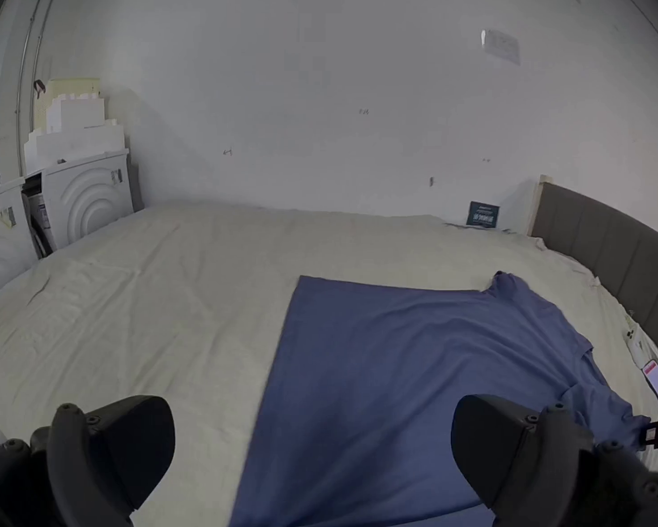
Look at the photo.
**Question:** Compute the norm of the vector from the spot at pixel 208,273 to the spot at pixel 493,299. Report lengths in inches.
**Answer:** The actual distance between the spot at pixel 208,273 and the spot at pixel 493,299 is close to 25.7 in.

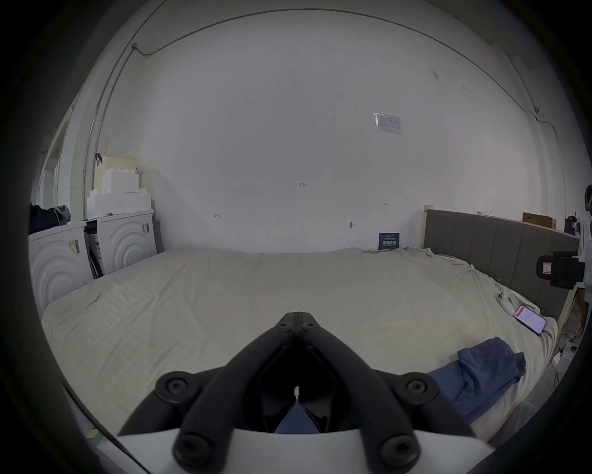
**Question:** Compute the norm of the vector from the spot at pixel 233,304 to the spot at pixel 291,212. Report lengths in inches.
**Answer:** The actual distance between the spot at pixel 233,304 and the spot at pixel 291,212 is close to 31.2 in.

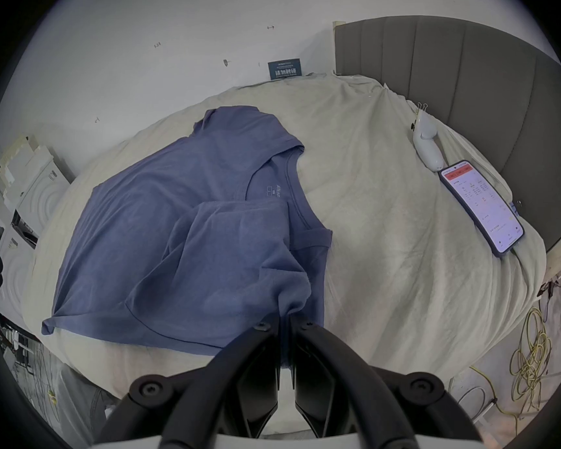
**Question:** Compute the norm of the vector from the spot at pixel 399,339 to the spot at pixel 340,289. Report lengths in inches.
**Answer:** The actual distance between the spot at pixel 399,339 and the spot at pixel 340,289 is close to 2.8 in.

